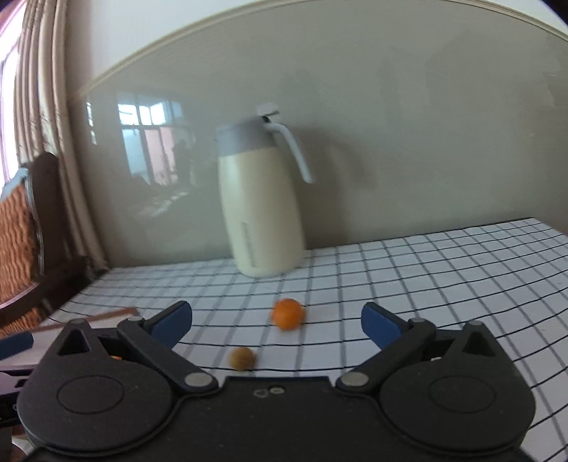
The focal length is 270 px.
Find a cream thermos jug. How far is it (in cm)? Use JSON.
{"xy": [261, 214], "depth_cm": 42.0}
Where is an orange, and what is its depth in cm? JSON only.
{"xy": [288, 313], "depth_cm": 30.3}
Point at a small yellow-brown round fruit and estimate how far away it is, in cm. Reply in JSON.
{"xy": [241, 360], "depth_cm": 24.8}
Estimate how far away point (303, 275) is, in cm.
44.0
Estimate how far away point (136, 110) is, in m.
0.534
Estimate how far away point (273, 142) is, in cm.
41.6
